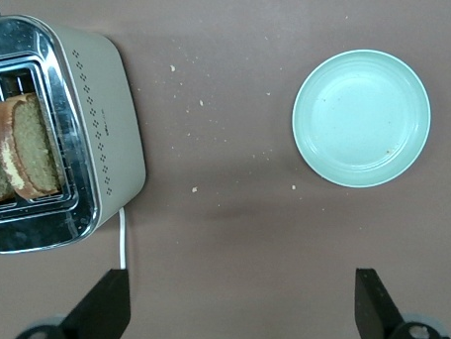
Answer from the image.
Which side of the gripper, left or right, faces toward the toaster at pixel column 1, row 56 in the camera image?
left

If the gripper moved right, as seen from its wrist camera, would that carry it toward the toaster at pixel column 1, row 56?
no

